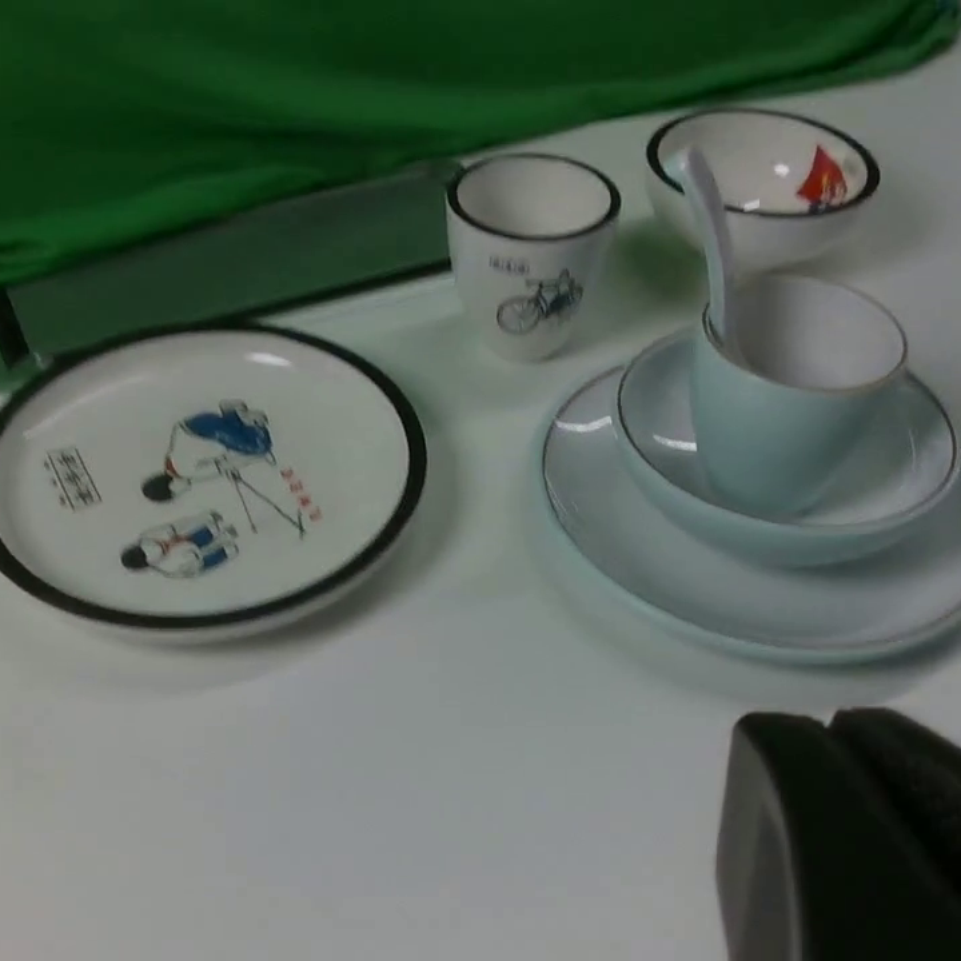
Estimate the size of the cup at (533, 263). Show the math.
Real size ≈ 9.5 cm
Opposite edges: (533, 154), (533, 361)
Size in the image = 361 − 154 = 207 px
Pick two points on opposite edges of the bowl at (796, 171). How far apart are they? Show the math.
Real size ≈ 10.9 cm
Opposite edges: (646, 190), (876, 190)
Size in the image = 876 − 646 = 230 px
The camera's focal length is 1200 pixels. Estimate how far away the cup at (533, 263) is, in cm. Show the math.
Distance = focal length × real size ÷ size in the image = 1200 × 9.5 ÷ 207 = 55.1 cm
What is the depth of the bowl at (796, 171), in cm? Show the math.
Distance = focal length × real size ÷ size in the image = 1200 × 10.9 ÷ 230 = 56.9 cm
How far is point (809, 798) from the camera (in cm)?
9.5
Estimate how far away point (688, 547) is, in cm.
47.2
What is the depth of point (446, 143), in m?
0.714
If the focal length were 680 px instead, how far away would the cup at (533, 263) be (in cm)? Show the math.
Distance = focal length × real size ÷ size in the image = 680 × 9.5 ÷ 207 = 31.2 cm
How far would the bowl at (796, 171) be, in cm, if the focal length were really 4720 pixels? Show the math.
Distance = focal length × real size ÷ size in the image = 4720 × 10.9 ÷ 230 = 223.7 cm
